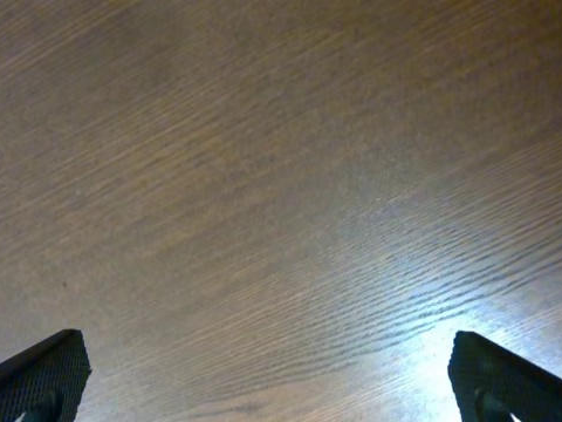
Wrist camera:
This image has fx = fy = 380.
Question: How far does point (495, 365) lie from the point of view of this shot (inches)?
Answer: About 3 in.

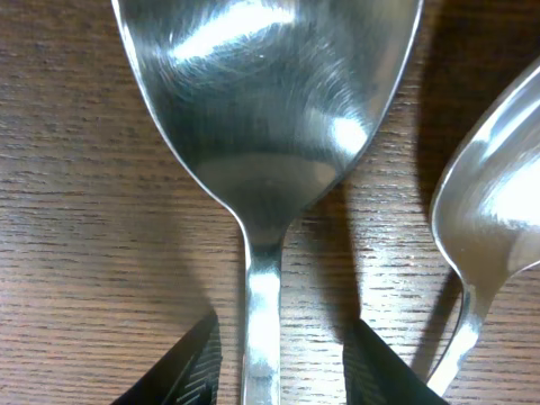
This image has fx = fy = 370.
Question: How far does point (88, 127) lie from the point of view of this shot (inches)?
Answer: About 3 in.

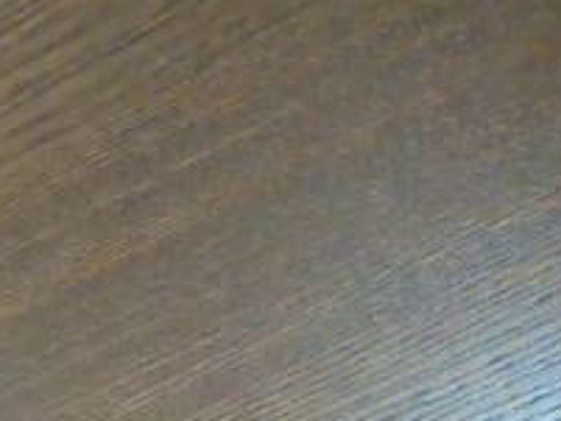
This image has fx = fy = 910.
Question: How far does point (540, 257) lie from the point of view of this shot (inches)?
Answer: About 10 in.

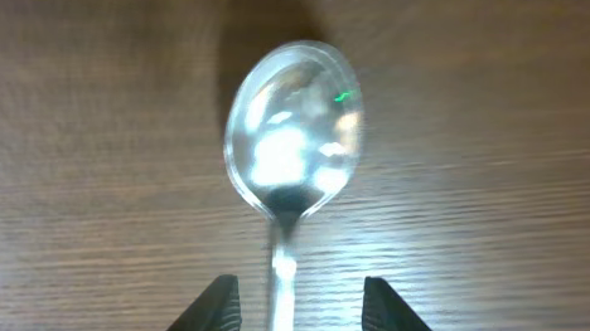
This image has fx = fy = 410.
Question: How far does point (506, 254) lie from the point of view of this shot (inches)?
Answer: About 6 in.

